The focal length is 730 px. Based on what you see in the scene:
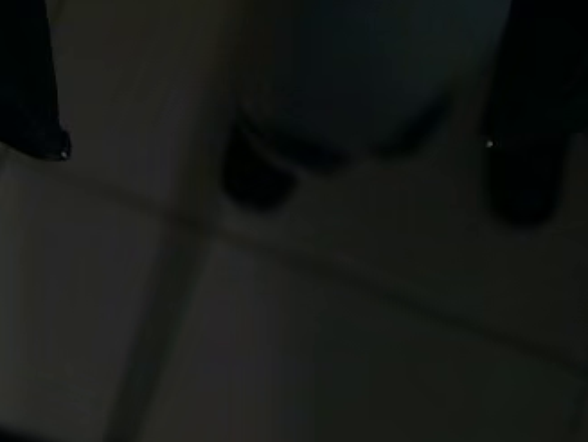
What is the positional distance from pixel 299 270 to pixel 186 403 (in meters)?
0.16

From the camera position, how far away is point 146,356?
643 millimetres

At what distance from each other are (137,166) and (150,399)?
209 millimetres

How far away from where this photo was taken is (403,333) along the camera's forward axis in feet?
2.23

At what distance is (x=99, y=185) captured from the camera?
0.64 m

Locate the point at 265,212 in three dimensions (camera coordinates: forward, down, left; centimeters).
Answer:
(65.9, -0.7, 2.7)

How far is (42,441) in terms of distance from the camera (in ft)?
2.05

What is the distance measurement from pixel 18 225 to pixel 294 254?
247mm

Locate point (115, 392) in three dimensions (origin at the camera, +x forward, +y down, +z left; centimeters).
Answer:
(63.8, 15.3, 15.8)

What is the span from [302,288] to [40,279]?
0.23 metres

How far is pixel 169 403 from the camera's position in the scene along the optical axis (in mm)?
644

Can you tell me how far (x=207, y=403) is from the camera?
648 mm

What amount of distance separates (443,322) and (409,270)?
58 millimetres

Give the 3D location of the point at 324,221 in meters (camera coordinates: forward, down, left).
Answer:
(0.665, 0.001, -0.027)

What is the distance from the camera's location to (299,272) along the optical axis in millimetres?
662

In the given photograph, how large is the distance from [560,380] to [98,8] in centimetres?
54.5

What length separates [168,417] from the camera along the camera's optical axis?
64.3 centimetres

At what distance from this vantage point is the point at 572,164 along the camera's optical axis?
703mm
